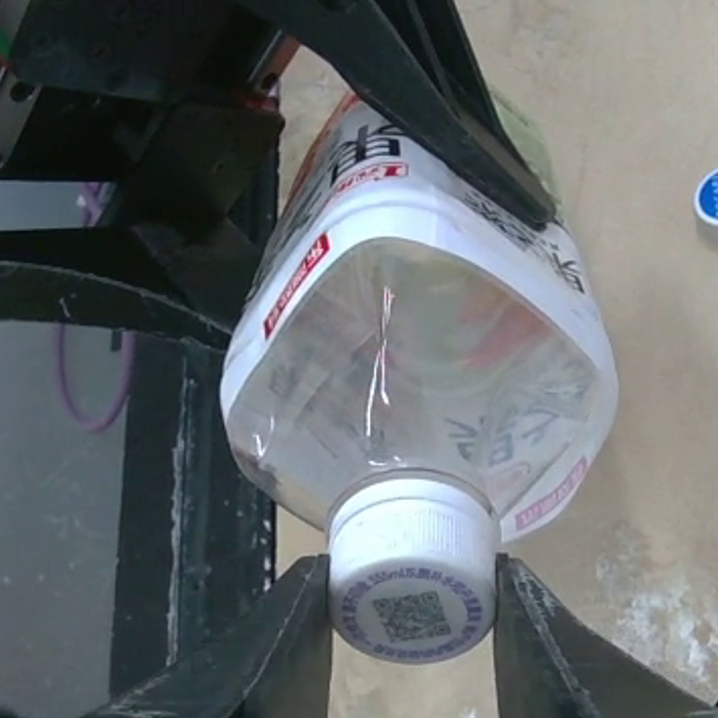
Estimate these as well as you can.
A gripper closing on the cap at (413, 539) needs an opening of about 27 mm.
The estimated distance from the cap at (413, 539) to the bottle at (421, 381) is 35 mm.
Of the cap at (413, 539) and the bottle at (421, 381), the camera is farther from the bottle.
